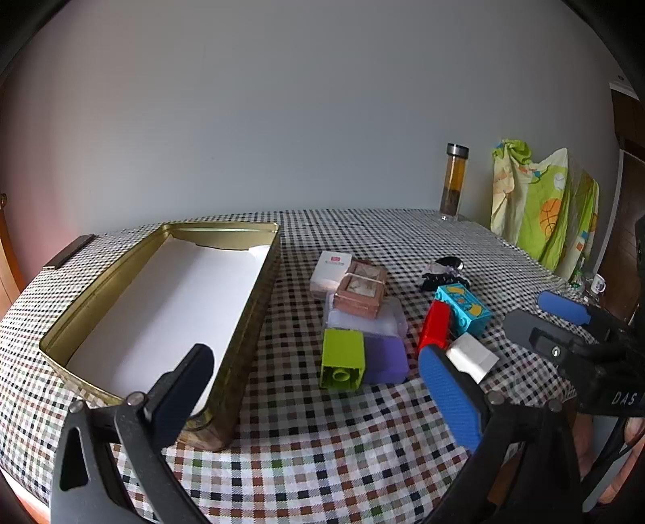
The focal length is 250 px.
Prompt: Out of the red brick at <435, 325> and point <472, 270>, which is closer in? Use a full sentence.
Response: Checking the red brick at <435, 325> against point <472, 270>, the one with less depth is the red brick at <435, 325>.

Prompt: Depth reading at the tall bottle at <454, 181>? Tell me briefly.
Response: The scene depth at the tall bottle at <454, 181> is 54.8cm.

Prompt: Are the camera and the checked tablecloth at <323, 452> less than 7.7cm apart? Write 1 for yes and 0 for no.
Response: 0

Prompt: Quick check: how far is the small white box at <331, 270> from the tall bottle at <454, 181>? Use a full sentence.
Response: The actual distance between the small white box at <331, 270> and the tall bottle at <454, 181> is close to 50.7cm.

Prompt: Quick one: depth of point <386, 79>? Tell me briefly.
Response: The distance from the camera to point <386, 79> is 43.8cm.

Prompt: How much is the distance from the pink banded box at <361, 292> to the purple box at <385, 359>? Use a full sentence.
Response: Taking depth into account, the pink banded box at <361, 292> and the purple box at <385, 359> are 6.4cm apart.

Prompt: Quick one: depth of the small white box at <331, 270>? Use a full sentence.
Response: The estimated depth of the small white box at <331, 270> from the camera is 28.1cm.

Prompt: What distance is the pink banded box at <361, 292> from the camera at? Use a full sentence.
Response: Looking through the camera, the pink banded box at <361, 292> is about 21.7cm away.

